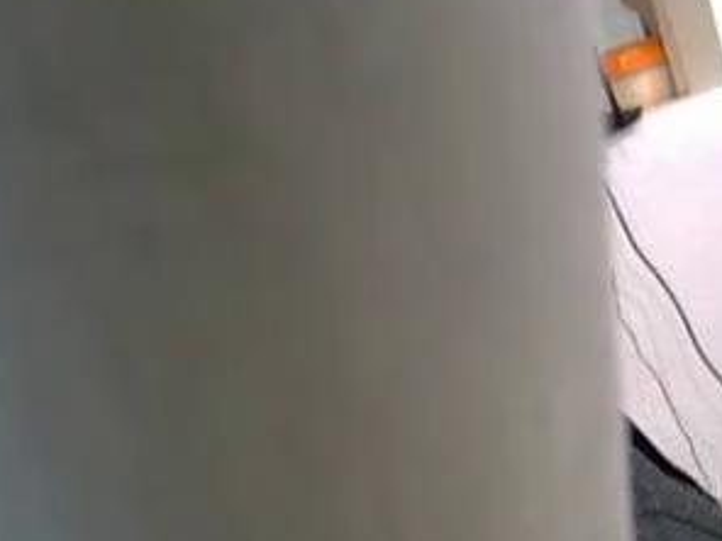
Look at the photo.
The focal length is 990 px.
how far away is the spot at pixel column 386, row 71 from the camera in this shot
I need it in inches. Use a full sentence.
From the lens, the spot at pixel column 386, row 71 is about 1.8 in away.
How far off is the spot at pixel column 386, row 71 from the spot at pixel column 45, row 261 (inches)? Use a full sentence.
Taking depth into account, the spot at pixel column 45, row 261 and the spot at pixel column 386, row 71 are 0.7 in apart.
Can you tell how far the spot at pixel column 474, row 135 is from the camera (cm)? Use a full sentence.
Along the camera's viewing axis, the spot at pixel column 474, row 135 is 4.8 cm out.
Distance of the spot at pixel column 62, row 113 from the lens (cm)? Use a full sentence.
The spot at pixel column 62, row 113 has a depth from the camera of 4.1 cm.
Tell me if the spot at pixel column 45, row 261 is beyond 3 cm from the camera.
Yes
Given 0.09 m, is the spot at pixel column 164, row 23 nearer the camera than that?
Yes
